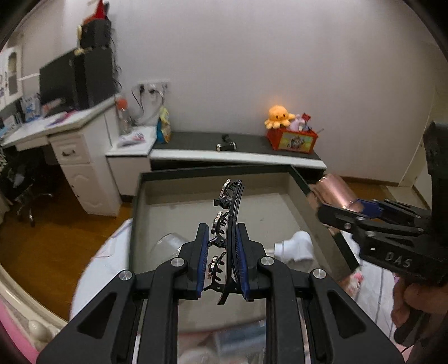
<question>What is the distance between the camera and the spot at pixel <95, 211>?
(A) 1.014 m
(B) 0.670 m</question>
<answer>(A) 1.014 m</answer>
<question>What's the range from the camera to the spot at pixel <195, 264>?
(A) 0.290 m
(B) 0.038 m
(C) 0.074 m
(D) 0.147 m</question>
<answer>(C) 0.074 m</answer>
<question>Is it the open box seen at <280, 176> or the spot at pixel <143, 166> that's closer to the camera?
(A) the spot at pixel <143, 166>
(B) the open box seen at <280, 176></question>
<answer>(B) the open box seen at <280, 176></answer>
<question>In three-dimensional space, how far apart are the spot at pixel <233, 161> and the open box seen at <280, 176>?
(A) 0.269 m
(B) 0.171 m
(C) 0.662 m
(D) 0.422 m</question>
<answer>(C) 0.662 m</answer>
